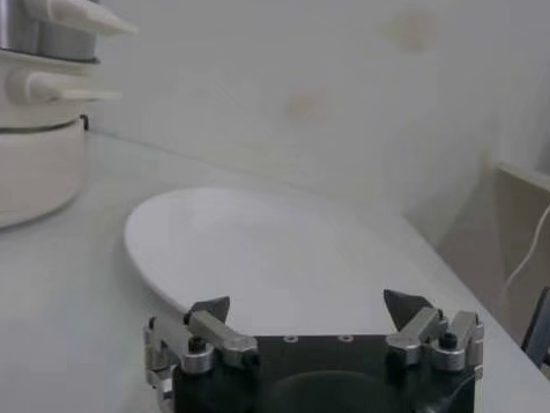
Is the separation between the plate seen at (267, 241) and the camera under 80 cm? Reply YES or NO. YES
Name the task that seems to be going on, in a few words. Possibly reaching toward a white plate
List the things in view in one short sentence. A white plate, a stack of white pots or cookers with handles, a pale tabletop, a stained wall, a white cable and a gripper are in view.
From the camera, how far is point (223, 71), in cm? 67.9 cm
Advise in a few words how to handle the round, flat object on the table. Grip its rim gently and keep it level.
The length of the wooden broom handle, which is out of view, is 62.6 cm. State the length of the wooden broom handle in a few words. 62.6 cm
